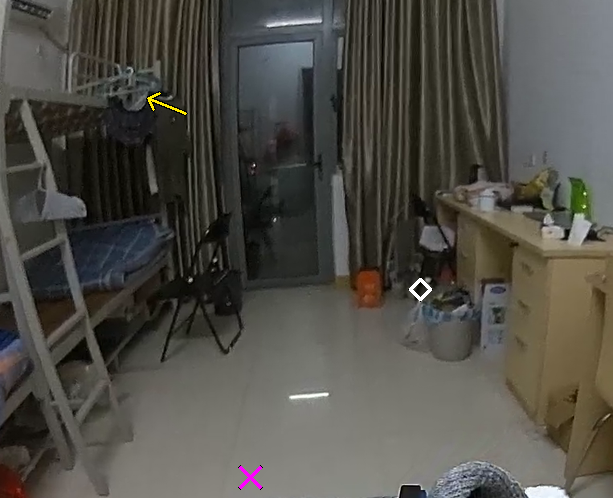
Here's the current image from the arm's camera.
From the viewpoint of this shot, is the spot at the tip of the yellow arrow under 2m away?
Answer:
no
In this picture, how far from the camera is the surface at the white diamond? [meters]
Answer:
About 3.01m.
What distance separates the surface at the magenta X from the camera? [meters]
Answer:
Close to 1.65m.
